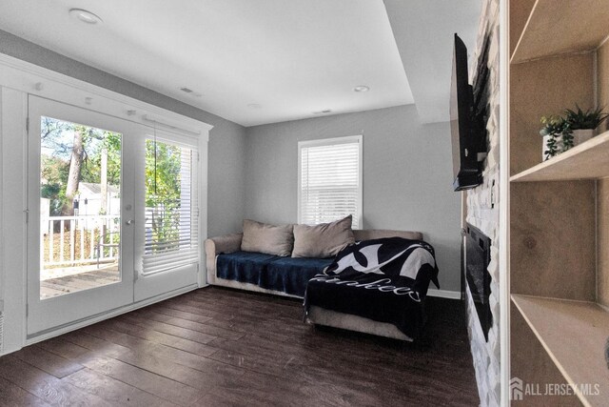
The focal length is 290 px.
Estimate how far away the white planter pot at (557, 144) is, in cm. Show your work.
Edges: (545, 135), (545, 161)
Physical size ≈ 6.9 cm
Size in pixels = 161 - 135 = 26 px
Distance = focal length × physical size / size in pixels = 290 × 6.9 / 26 = 77.0 cm
